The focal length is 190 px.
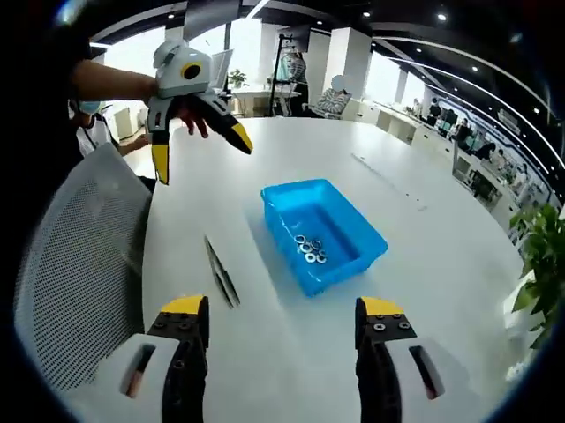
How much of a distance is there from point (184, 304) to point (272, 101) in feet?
7.157

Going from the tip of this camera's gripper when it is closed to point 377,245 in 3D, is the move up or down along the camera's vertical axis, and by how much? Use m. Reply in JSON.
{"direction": "up", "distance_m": 0.021}

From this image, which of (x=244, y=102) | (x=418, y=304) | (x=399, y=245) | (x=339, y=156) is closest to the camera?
(x=418, y=304)

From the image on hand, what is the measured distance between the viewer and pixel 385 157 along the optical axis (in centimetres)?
61.3

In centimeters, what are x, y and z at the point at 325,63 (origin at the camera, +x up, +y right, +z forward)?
(352.2, 95.8, 318.8)

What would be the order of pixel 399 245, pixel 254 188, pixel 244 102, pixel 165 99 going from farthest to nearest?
1. pixel 244 102
2. pixel 254 188
3. pixel 399 245
4. pixel 165 99

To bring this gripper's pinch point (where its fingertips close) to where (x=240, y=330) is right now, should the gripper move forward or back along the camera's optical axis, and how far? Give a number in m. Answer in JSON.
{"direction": "forward", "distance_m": 0.047}

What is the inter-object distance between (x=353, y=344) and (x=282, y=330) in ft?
0.279

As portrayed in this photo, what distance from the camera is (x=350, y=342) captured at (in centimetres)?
16.8

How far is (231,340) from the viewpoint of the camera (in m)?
0.163

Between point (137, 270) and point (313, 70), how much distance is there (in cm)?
455.8

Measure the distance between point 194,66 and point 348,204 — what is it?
0.297m

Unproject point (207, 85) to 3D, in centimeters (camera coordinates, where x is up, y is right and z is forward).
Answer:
(18.7, -11.1, 20.4)

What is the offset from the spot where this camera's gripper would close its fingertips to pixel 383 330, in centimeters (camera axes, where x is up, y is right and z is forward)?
(-1.3, 6.0, -3.4)

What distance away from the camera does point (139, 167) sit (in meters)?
1.644

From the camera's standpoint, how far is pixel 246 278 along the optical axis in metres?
0.225

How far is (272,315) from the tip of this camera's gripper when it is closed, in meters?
0.087

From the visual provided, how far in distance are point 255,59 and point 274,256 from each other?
11.609 ft

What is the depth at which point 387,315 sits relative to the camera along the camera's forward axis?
0.352 ft

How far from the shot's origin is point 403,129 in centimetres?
273.1

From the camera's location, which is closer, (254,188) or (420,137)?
(254,188)

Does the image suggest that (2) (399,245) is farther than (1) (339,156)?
No

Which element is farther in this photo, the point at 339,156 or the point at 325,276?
the point at 339,156

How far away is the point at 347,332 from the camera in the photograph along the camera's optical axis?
179 mm

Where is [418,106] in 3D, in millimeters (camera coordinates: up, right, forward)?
(2677, 3277, 3083)

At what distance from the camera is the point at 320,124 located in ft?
2.688

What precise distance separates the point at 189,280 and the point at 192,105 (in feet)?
0.814
